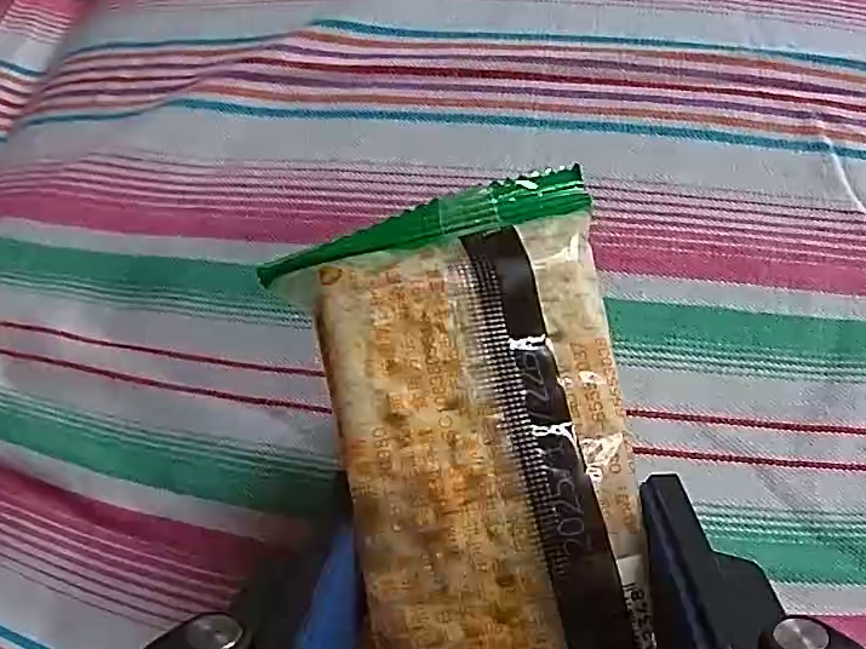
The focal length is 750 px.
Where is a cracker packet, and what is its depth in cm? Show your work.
Position in the image: (462, 320)
Opposite edges: (360, 552), (637, 491)
Size in the image = √((637 − 360)² + (552 − 491)²) = 284 px
Real size ≈ 4.1 cm
Distance = focal length × real size ÷ size in the image = 750 × 4.1 ÷ 284 = 10.8 cm
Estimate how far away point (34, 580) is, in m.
0.142
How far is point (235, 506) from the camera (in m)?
0.147
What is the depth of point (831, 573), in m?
0.129
